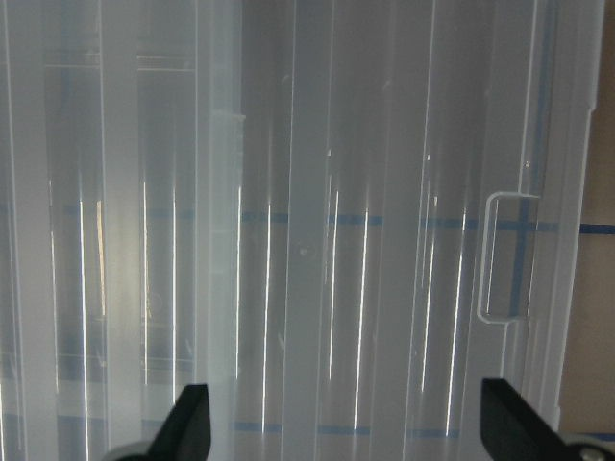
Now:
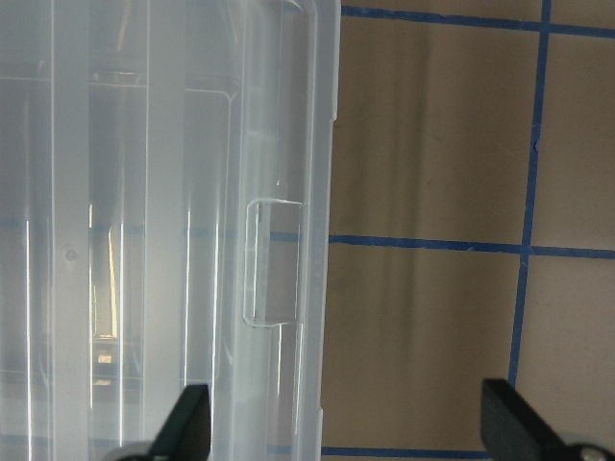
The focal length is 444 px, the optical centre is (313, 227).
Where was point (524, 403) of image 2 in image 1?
on the gripper
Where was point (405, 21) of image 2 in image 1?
out of view
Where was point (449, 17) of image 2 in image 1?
out of view
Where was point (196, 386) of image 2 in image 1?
on the gripper
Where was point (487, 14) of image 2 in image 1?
out of view
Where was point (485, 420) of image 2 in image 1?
on the gripper
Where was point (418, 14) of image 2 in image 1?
out of view
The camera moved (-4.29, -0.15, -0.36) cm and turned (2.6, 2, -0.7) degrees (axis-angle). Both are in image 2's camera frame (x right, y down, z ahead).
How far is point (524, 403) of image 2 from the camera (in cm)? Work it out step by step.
In image 1: it moves with the camera, so can't triangulate
Depth by eye ~ 12.7 cm
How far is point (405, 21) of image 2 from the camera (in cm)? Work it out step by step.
In image 1: out of view, so can't triangulate
Depth by eye ~ 46.5 cm
